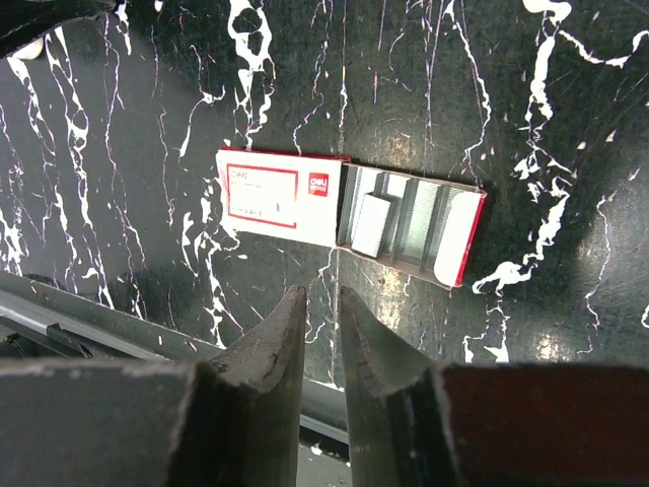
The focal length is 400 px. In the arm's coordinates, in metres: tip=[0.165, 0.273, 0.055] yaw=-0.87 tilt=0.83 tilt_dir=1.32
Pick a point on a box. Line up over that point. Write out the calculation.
Box: at (407, 222)
Going straight down, the gripper lands at: (373, 272)
Offset right in the picture ≈ 0.016 m
Offset up in the picture ≈ 0.025 m
Picture right, in the arm's axes = (cos(yaw), sin(yaw)) = (cos(-0.87), sin(-0.87)) = (0.645, -0.764)
Picture up, in the arm's axes = (-sin(yaw), cos(yaw)) = (0.764, 0.645)
Move = offset right × picture right + offset up × picture up = 0.016 × (0.645, -0.764) + 0.025 × (0.764, 0.645) = (0.029, 0.004) m
New position = tip + move = (0.165, 0.273) + (0.029, 0.004) = (0.194, 0.277) m
Length of the move = √(0.029² + 0.004²) = 0.029 m
Lined up before moving (within 0.02 m)? 0.029 ≥ 0.02, so no
